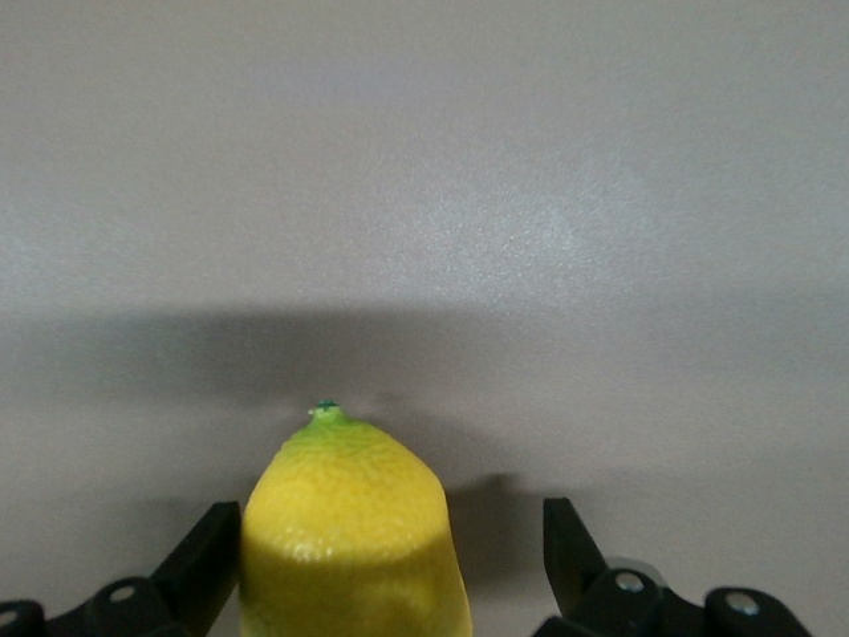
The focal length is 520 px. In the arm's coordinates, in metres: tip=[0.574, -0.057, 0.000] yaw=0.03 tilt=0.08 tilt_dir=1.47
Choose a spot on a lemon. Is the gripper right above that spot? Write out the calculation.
Lemon: pixel (354, 531)
Going straight down, the gripper lands at: (393, 507)
Error right in the picture ~ -0.008 m
Error up in the picture ~ 0.011 m (measured parallel to the ground, though from here the point appears below the landing spot)
Picture right, in the arm's axes = (cos(yaw), sin(yaw)) = (cos(0.03), sin(0.03)) = (1.000, 0.030)
Picture up, in the arm's axes = (-sin(yaw), cos(yaw)) = (-0.030, 1.000)
Move = error right * picture right + error up * picture up = -0.008 * (1.000, 0.030) + 0.011 * (-0.030, 1.000) = (-0.008, 0.011) m
New position = tip + move = (0.574, -0.057) + (-0.008, 0.011) = (0.566, -0.046) m
Distance to move = sqrt((-0.008)**2 + 0.011**2) = 0.014 m
Lined up (within 0.02 m)? 0.014 < 0.02, so yes
